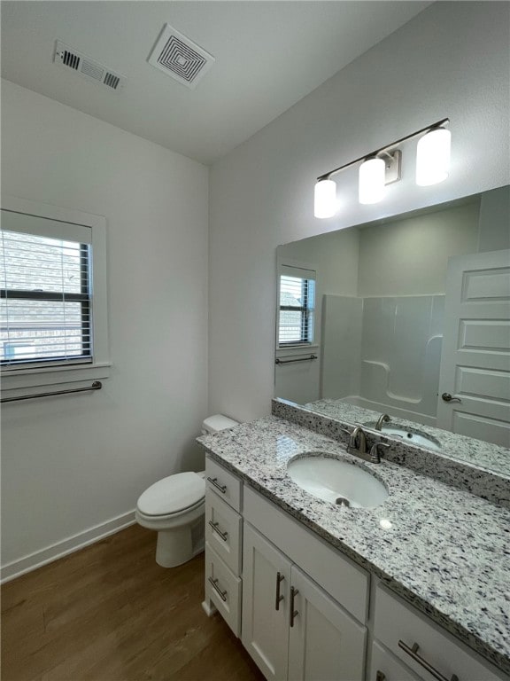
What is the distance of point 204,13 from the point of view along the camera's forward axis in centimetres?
109

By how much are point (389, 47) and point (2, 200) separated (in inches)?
76.1

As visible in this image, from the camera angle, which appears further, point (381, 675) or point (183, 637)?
point (183, 637)

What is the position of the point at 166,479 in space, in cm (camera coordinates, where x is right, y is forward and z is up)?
(-58, 182, -90)

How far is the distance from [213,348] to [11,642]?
5.95 feet

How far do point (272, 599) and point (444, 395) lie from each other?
0.98 m

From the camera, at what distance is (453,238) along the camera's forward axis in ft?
3.39

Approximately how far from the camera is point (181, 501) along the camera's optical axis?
1.61 m

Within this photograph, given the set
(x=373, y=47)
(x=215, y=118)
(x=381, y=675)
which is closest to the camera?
(x=381, y=675)

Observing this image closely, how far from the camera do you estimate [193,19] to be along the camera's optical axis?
1.11 metres

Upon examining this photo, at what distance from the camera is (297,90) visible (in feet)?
4.77

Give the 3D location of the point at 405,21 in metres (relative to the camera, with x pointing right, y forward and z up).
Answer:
(0.59, 1.10, 1.25)

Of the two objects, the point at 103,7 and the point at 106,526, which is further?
the point at 106,526

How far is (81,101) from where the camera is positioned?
155 centimetres

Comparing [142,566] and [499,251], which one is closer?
[499,251]

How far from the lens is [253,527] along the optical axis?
1070mm

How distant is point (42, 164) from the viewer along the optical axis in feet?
5.05

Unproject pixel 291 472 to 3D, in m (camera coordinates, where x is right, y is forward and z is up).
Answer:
(0.15, 1.17, -0.55)

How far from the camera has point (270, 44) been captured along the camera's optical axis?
1212 mm

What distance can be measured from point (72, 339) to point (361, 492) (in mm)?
1739

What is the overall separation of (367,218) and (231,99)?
3.33 feet

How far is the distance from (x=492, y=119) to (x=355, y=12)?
26.8 inches

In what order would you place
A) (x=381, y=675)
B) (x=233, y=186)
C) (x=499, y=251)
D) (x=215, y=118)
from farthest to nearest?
(x=233, y=186) > (x=215, y=118) > (x=499, y=251) > (x=381, y=675)
